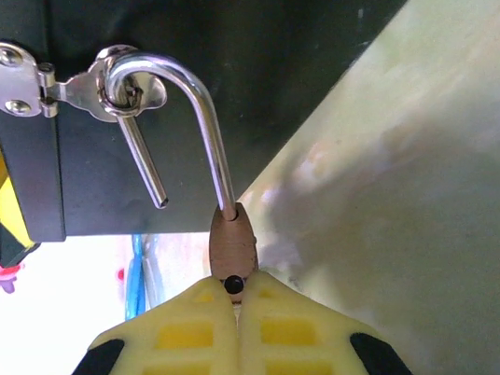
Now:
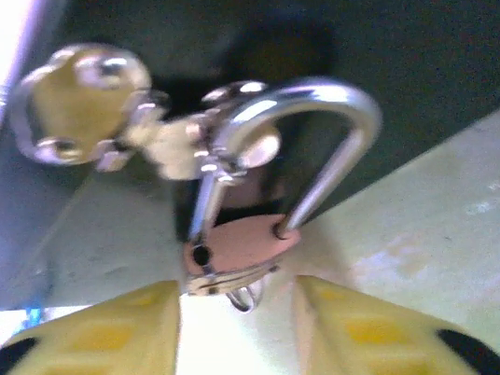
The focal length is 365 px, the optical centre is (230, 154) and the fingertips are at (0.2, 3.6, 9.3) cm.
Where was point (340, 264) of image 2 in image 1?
[286, 175]
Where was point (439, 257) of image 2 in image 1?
[334, 158]
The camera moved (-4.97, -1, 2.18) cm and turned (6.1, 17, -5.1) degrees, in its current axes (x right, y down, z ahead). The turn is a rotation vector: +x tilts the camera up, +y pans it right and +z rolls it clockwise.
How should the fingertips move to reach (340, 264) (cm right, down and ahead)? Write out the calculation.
Match in image 1: (286, 175)
Lens distortion: small
Without the rotation = (286, 175) rotated by (-6.1, -17, 5.1) degrees = (173, 215)
Parallax in x = 173 - 340 = -167 px
Pixels from centre = 173 - 230 = -57 px
Depth = (focal length × move right - pixels from centre × move ahead) / parallax = (365 × (-4.97) - (-57) × 2.18) / (-167) = (-1814.05 - (-124.26)) / (-167) = -1689.79 / (-167) = 10.1 cm
Right of the camera = (x - centre x) × depth / focal length = (340 - 230) × 10.1 / 365 = 3.0 cm
Down from the camera = (y - centre y) × depth / focal length = (264 - 154) × 10.1 / 365 = 3.0 cm
Offset = (right, down, depth) - fingertips = (3.0, 3.0, 10.1) - (0.2, 3.6, 9.3) = (2.8, -0.6, 0.8) cm
Between the fingers? maybe
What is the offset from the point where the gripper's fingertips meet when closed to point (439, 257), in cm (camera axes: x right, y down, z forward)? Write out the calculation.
Match in image 1: (334, 158)
Lens distortion: small
Without the rotation = (334, 158) rotated by (-6.1, -17, 5.1) degrees = (221, 201)
Parallax in x = 221 - 439 = -218 px
Pixels from centre = 221 - 230 = -9 px
Depth = (focal length × move right - pixels from centre × move ahead) / parallax = (365 × (-4.97) - (-9) × 2.18) / (-218) = (-1814.05 - (-19.62)) / (-218) = -1794.43 / (-218) = 8.2 cm
Right of the camera = (x - centre x) × depth / focal length = (439 - 230) × 8.2 / 365 = 4.7 cm
Down from the camera = (y - centre y) × depth / focal length = (257 - 154) × 8.2 / 365 = 2.3 cm
Offset = (right, down, depth) - fingertips = (4.7, 2.3, 8.2) - (0.2, 3.6, 9.3) = (4.5, -1.3, -1.1) cm
Between the fingers? maybe
